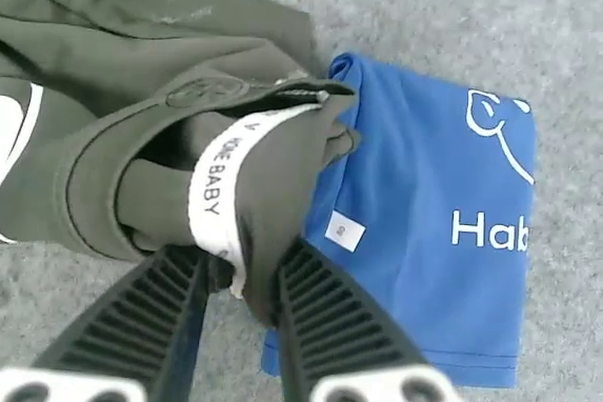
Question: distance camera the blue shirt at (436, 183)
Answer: I'd say 25.0 centimeters.

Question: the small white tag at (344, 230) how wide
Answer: About 1.7 centimeters across.

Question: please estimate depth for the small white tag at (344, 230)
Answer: Looks like 23.0 centimeters.

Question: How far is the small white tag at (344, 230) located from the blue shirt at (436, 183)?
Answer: I get 5.9 centimeters.

